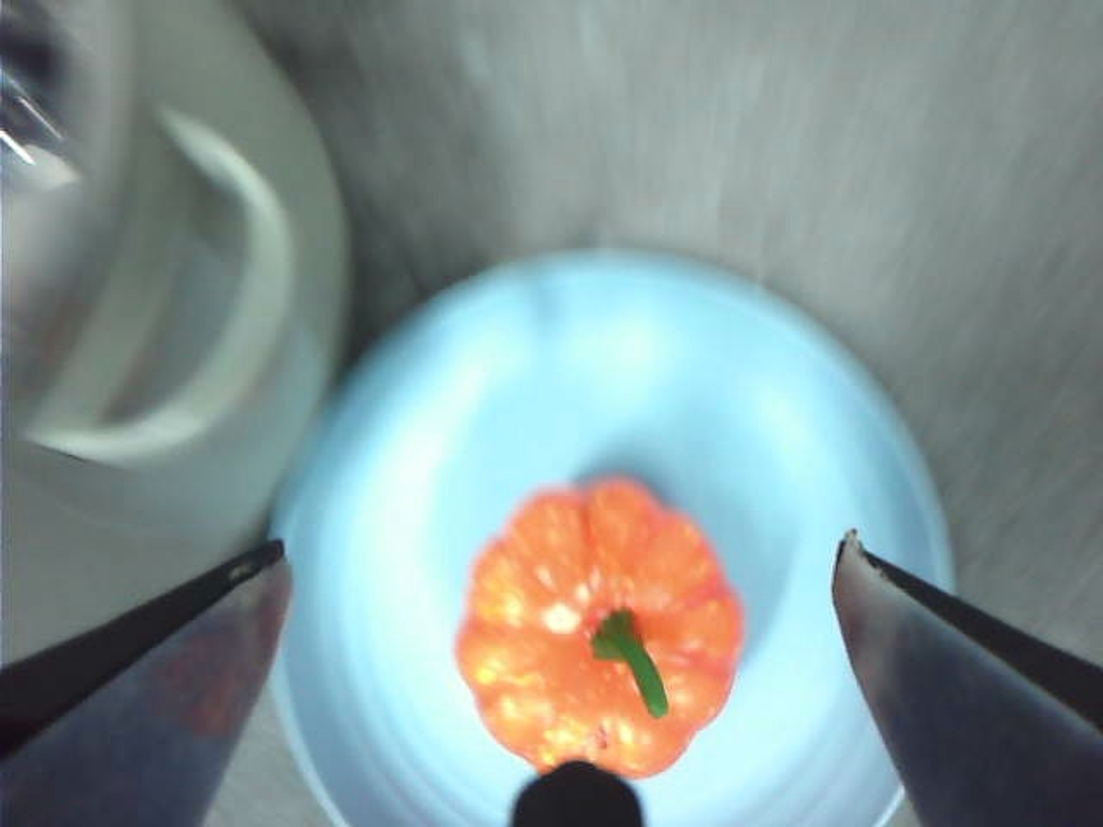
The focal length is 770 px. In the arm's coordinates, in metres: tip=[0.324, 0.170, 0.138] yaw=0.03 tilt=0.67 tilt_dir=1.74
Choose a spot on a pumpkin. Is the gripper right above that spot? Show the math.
Pumpkin: at (597, 631)
Spot straight below the gripper: (590, 588)
Gap right in the image: about 0.002 m
Gap up in the image: about -0.010 m
Image right, in the arm's axes = (cos(yaw), sin(yaw)) = (cos(0.03), sin(0.03)) = (1.000, 0.030)
Image up, in the arm's axes = (-sin(yaw), cos(yaw)) = (-0.030, 1.000)
Move = gap right * image right + gap up * image up = 0.002 * (1.000, 0.030) + (-0.010) * (-0.030, 1.000) = (0.002, -0.010) m
Target = tip + move = (0.324, 0.170) + (0.002, -0.010) = (0.326, 0.160) m
Length of the move = sqrt(0.002^2 + (-0.010)^2) = 0.010 m
Lined up (within 0.02 m)? 0.010 < 0.02, so yes
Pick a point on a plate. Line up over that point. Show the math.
Plate: at (604, 379)
Spot straight below the gripper: (590, 588)
Gap right in the image: about 0.001 m
Gap up in the image: about 0.073 m
Image right, in the arm's axes = (cos(yaw), sin(yaw)) = (cos(0.03), sin(0.03)) = (1.000, 0.030)
Image up, in the arm's axes = (-sin(yaw), cos(yaw)) = (-0.030, 1.000)
Move = gap right * image right + gap up * image up = 0.001 * (1.000, 0.030) + 0.073 * (-0.030, 1.000) = (-0.001, 0.073) m
Target = tip + move = (0.324, 0.170) + (-0.001, 0.073) = (0.323, 0.243) m
Length of the move = sqrt((-0.001)^2 + 0.073^2) = 0.073 m
Lined up before the move (within 0.02 m)? 0.073 >= 0.02, so no
